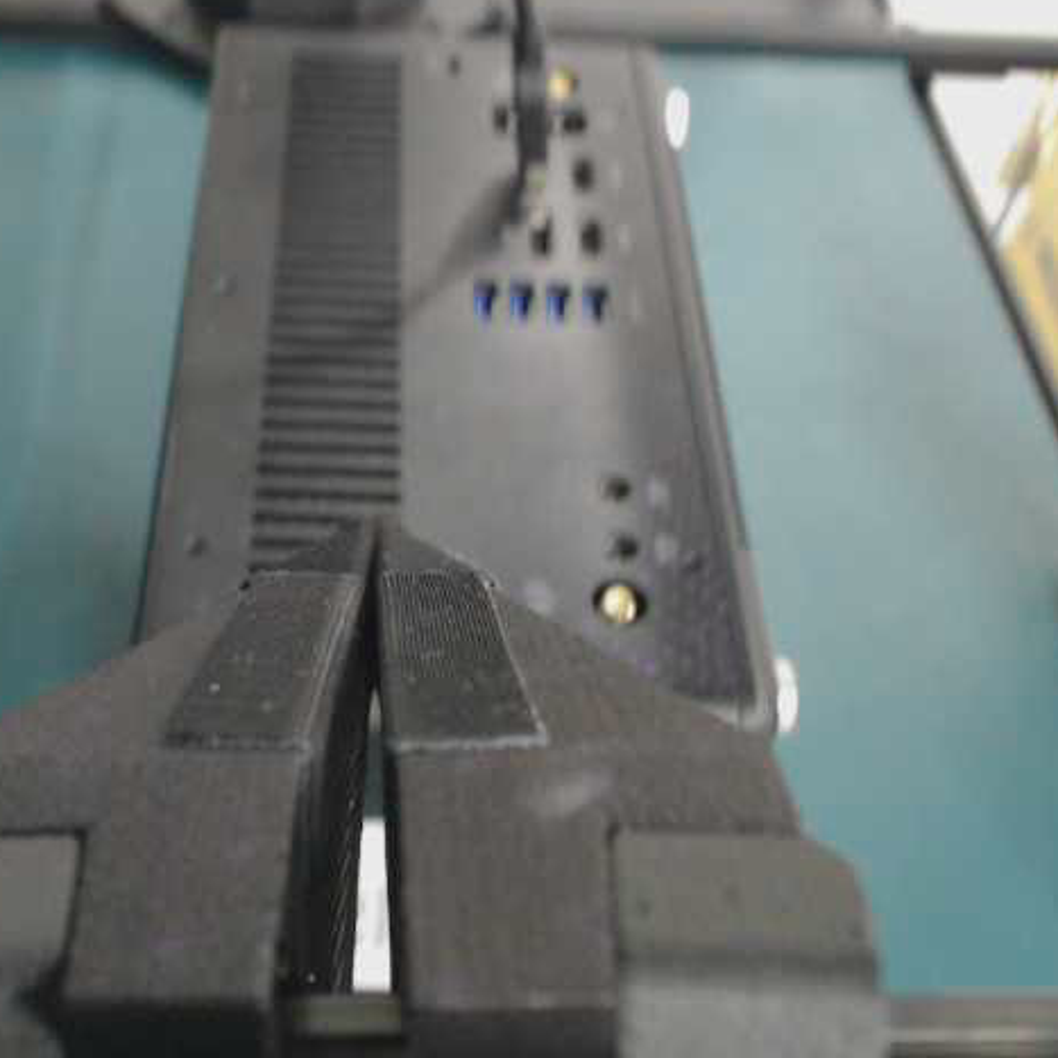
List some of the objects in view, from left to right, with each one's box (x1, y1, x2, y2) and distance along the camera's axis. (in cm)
black plastic part: [143, 29, 775, 732], 32.5 cm
black plastic part: [512, 66, 551, 179], 34.2 cm

